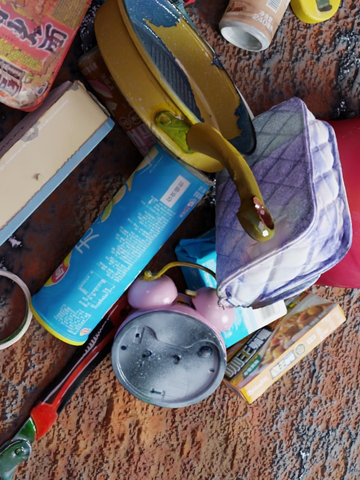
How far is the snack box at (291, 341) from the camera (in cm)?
71.4
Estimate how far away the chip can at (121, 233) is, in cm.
60.3
